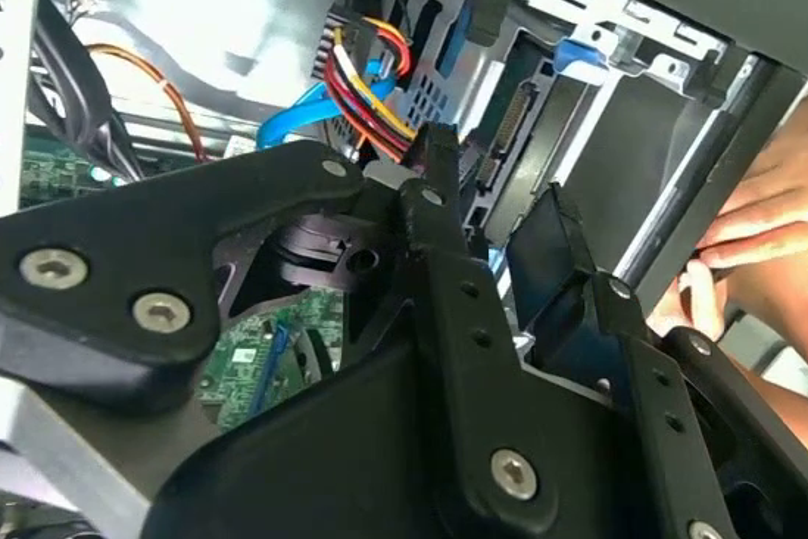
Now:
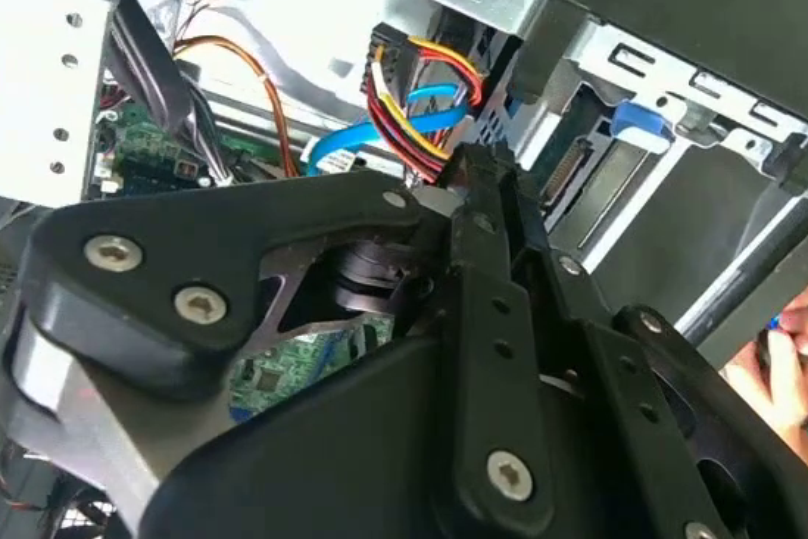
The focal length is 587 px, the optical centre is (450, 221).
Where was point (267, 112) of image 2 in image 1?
[168, 123]
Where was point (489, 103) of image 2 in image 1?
[418, 70]
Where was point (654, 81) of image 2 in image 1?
[593, 12]
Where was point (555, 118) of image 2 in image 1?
[499, 66]
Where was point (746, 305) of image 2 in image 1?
[686, 219]
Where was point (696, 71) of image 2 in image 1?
out of view
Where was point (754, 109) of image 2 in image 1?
[677, 31]
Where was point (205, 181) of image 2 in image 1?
hidden
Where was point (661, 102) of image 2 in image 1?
[596, 36]
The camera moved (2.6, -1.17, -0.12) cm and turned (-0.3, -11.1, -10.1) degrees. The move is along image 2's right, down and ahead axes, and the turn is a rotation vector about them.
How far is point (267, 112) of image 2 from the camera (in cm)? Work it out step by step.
Same point in image 1: (168, 123)
Lens distortion: small
Without the rotation = (168, 123) rotated by (0.3, 11.1, 10.1) degrees = (317, 91)
Parallax in x = 317 − 267 = 50 px
Pixels from centre = 317 − 450 = -133 px
Depth = (focal length × move right − pixels from centre × move ahead) / parallax = (587 × 2.6 − (-133) × (-0.12)) / 50 = (1526.2 − 15.96) / 50 = 1510.24 / 50 = 30.2 cm
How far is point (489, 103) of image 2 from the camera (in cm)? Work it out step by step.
Same point in image 1: (418, 70)
Lens distortion: small
Without the rotation = (418, 70) rotated by (0.3, 11.1, 10.1) degrees = (560, 72)
Parallax in x = 560 − 489 = 71 px
Pixels from centre = 560 − 450 = 110 px
Depth = (focal length × move right − pixels from centre × move ahead) / parallax = (587 × 2.6 − 110 × (-0.12)) / 71 = (1526.2 − (-13.2)) / 71 = 1539.4 / 71 = 21.7 cm
